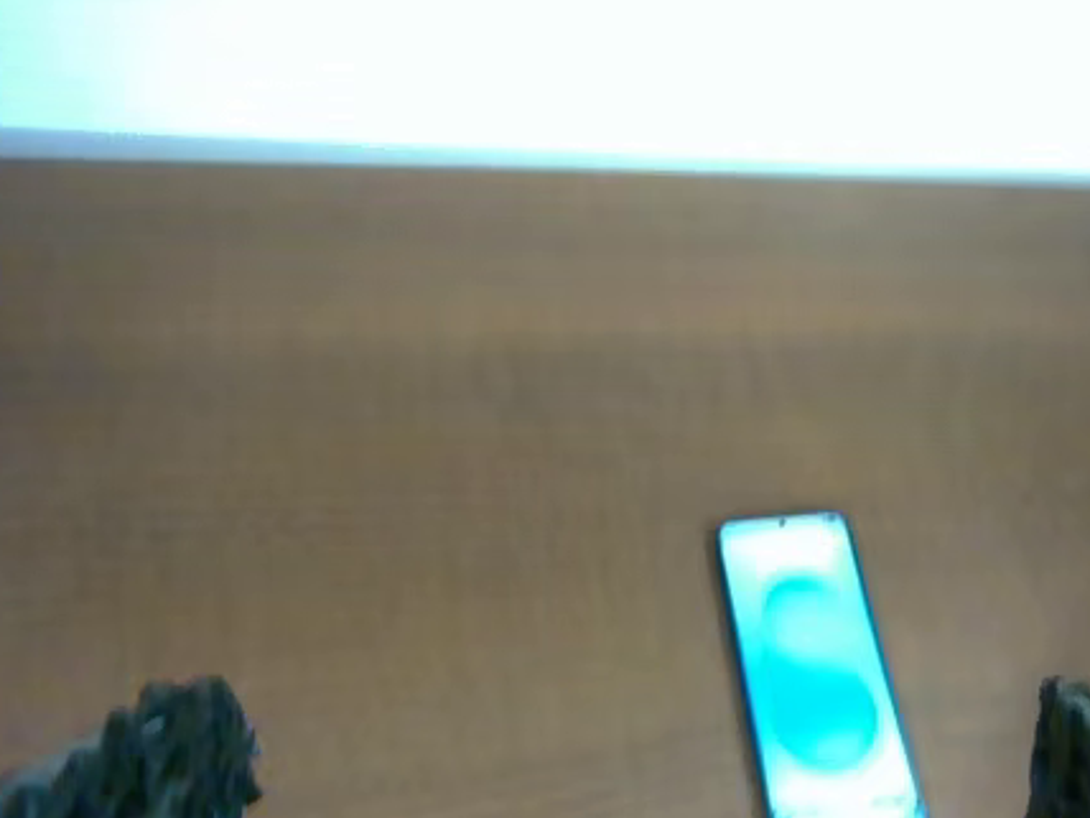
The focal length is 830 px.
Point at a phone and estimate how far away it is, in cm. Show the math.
Location: (826, 730)
Endpoints: (746, 692), (884, 667)
Size in the image = sqrt((884 - 746)^2 + (692 - 667)^2) = 140 px
Real size ≈ 7.3 cm
Distance from the camera = focal length * real size / size in the image = 830 * 7.3 / 140 = 43.3 cm
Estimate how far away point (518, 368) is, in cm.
47.6
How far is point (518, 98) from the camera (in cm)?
50.4
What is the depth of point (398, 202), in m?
0.515
